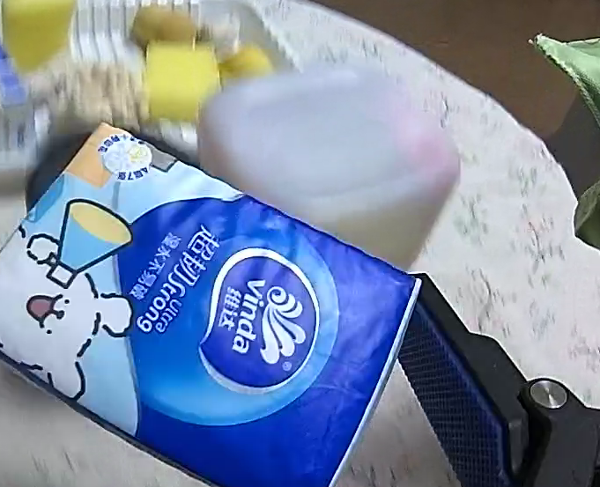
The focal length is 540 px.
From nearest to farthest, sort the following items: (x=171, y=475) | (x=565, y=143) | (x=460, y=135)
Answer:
(x=171, y=475)
(x=460, y=135)
(x=565, y=143)

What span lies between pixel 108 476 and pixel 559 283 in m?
0.331

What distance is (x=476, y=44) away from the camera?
65.53 inches

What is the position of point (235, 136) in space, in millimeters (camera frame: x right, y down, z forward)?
(-27, -45, 223)

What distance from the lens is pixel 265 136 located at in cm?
22.2

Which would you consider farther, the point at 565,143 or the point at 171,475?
the point at 565,143

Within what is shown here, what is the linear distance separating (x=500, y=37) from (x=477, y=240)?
164.4 cm

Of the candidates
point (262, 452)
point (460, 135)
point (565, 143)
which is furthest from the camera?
point (565, 143)

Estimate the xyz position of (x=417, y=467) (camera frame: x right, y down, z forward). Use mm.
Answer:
(67, 123, 274)

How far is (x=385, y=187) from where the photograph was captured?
22.3 centimetres

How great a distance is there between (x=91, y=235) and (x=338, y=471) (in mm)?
61

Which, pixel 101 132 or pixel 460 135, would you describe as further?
pixel 460 135

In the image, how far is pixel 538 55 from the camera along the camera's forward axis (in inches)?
69.05

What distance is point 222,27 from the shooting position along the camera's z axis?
472 millimetres

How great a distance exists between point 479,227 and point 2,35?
422 mm

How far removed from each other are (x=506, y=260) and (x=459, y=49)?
1413mm

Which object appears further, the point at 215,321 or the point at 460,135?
the point at 460,135

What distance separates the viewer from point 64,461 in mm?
226

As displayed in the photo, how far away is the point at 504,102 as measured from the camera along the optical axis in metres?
1.480

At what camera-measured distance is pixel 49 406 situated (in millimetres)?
240

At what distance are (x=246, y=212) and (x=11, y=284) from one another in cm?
4.6

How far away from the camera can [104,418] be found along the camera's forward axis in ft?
0.278

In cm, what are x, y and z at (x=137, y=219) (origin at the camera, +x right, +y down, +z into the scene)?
(-3.0, -0.4, 9.8)
